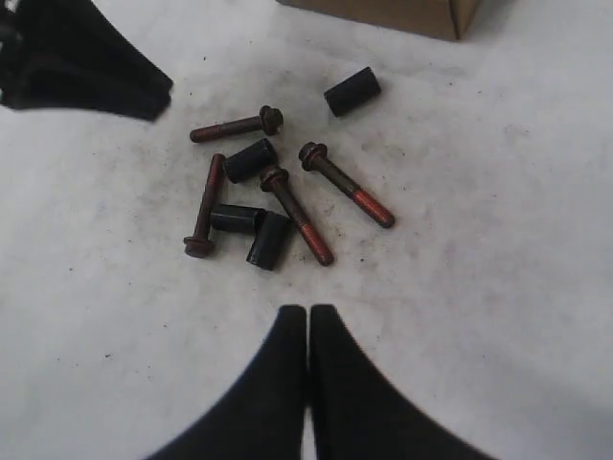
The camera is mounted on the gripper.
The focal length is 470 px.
From where the camera is, is the spot at (268, 221) the more distant one compared to the spot at (520, 354)?
[A] Yes
[B] No
-> [A]
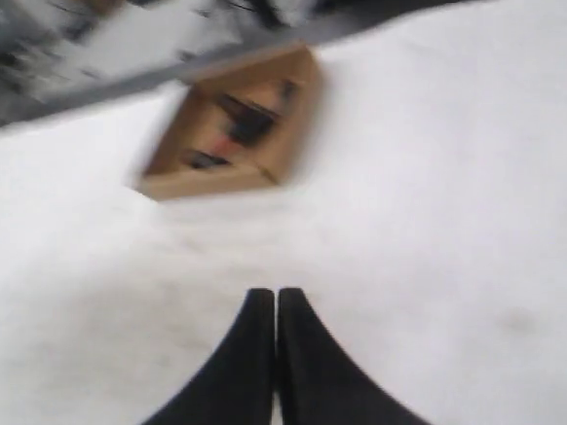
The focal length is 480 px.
From where the camera is, is the spot at (32, 261) the more distant one compared to the spot at (192, 24)?
[A] Yes
[B] No
-> [B]
